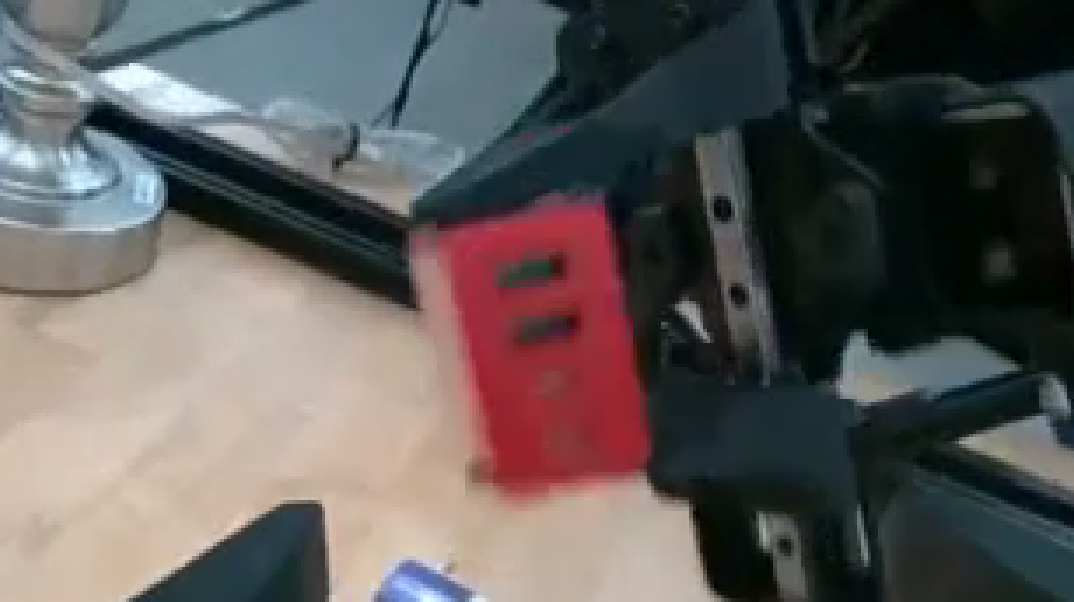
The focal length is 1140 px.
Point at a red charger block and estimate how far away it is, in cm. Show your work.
Location: (519, 281)
Opposite edges: (505, 218), (564, 485)
Size in pixels = √((564 - 505)² + (485 - 218)²) = 273 px
True size ≈ 4.6 cm
Depth = focal length × true size / size in pixels = 1140 × 4.6 / 273 = 19.2 cm
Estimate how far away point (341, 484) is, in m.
0.47
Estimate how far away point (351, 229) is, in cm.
65.5
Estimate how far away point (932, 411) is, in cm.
58.0
